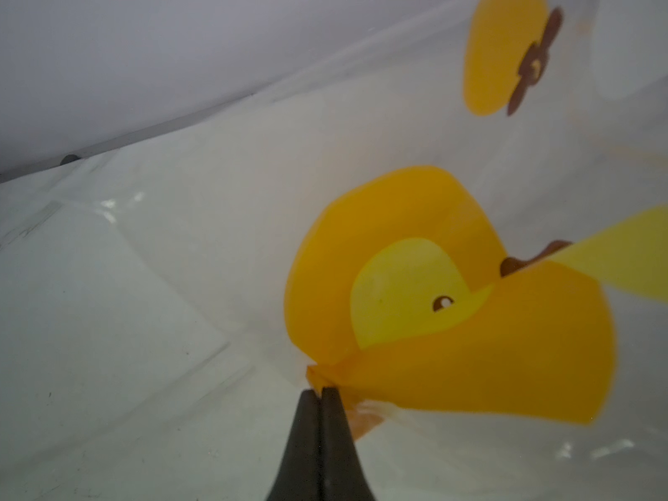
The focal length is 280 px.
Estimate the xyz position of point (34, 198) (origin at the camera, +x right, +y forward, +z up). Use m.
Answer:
(-0.361, 0.311, 0.058)

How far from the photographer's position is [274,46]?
0.681 feet

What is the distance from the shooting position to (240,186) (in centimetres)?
20.9

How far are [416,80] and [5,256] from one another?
467 millimetres

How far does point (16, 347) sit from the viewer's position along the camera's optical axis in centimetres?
25.3

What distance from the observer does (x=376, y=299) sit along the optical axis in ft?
0.516

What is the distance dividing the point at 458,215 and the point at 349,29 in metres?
0.147

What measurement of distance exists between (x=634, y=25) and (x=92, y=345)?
40.0 cm

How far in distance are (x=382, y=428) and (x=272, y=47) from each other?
0.247 meters

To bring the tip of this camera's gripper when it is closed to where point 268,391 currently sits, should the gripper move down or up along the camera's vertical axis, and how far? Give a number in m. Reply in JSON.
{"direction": "down", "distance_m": 0.029}

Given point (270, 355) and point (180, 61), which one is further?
point (180, 61)

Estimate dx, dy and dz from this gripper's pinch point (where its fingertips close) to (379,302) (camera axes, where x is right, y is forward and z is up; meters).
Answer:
(0.030, 0.061, 0.022)

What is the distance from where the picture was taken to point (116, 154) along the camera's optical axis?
276 millimetres

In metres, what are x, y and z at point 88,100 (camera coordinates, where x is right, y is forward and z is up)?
(-0.243, 0.257, 0.138)

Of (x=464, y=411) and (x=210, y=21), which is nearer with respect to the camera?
(x=464, y=411)

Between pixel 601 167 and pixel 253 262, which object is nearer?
pixel 601 167

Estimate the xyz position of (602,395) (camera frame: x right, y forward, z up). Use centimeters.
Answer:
(10.7, 12.1, -5.4)

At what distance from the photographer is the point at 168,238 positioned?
22.2 centimetres

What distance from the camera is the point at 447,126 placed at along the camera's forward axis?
168mm

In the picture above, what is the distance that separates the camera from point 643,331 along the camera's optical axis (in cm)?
12.2

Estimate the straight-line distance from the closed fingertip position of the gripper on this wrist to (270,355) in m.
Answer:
0.081

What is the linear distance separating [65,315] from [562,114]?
39.3cm

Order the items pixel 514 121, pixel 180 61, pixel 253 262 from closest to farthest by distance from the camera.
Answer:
1. pixel 514 121
2. pixel 253 262
3. pixel 180 61

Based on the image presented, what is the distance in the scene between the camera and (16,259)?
0.292 m

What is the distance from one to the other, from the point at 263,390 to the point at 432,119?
18.2 centimetres

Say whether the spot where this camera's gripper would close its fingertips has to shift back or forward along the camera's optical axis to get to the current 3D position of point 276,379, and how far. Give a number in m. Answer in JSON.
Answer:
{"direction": "forward", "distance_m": 0.069}

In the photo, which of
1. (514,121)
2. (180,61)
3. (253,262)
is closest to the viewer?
(514,121)
